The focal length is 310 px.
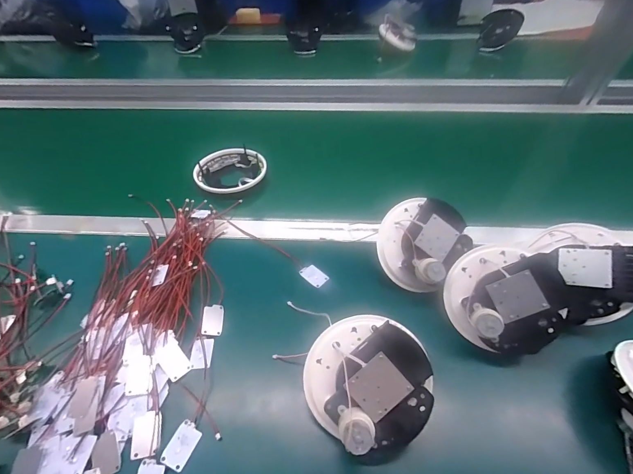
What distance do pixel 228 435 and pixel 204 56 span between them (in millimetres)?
1315

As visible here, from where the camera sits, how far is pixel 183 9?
45.49 inches

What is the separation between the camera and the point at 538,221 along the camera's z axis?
1080 mm

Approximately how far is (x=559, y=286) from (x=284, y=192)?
54.91 inches

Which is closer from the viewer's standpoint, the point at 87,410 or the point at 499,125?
the point at 87,410

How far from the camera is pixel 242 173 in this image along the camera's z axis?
620mm

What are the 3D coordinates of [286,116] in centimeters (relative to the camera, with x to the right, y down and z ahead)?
(-14.1, -57.3, 151.5)

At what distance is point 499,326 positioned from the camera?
0.33 metres

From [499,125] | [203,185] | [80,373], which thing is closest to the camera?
[80,373]

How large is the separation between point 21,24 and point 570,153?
1998mm

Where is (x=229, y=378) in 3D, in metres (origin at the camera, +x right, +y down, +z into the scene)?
(-0.101, 0.165, 0.361)

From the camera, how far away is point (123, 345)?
0.37 metres

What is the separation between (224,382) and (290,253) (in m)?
0.20

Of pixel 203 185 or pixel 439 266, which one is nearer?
pixel 439 266

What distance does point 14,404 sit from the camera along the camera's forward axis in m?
0.33

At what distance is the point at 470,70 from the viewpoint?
1.10m

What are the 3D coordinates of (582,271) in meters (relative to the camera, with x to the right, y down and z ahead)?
(0.310, 0.041, 0.362)

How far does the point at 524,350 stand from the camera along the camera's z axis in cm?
33.9

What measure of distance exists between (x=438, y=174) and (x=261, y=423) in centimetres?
125.9

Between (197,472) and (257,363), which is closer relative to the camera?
(197,472)

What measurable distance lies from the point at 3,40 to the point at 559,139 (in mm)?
2088

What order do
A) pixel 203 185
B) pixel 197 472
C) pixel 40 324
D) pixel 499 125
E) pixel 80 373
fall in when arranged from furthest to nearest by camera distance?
pixel 499 125, pixel 203 185, pixel 40 324, pixel 80 373, pixel 197 472

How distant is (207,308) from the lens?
15.85 inches
